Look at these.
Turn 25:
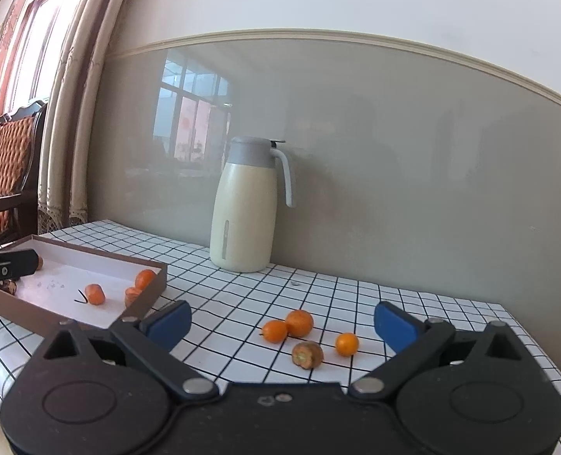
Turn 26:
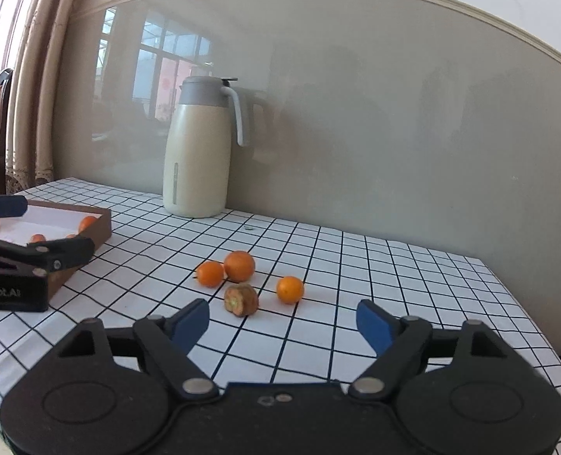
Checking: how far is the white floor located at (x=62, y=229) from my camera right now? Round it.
0.40 meters
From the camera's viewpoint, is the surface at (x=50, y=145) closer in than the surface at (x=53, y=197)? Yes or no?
no
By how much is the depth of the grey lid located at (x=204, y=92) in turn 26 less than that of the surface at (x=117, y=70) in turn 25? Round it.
0.27 meters
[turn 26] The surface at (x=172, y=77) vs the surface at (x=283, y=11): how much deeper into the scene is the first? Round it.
0.09 meters
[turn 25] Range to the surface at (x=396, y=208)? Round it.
0.60 meters
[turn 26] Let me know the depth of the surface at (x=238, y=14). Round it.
0.52 meters
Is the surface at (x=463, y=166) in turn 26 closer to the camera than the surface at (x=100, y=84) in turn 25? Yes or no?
yes
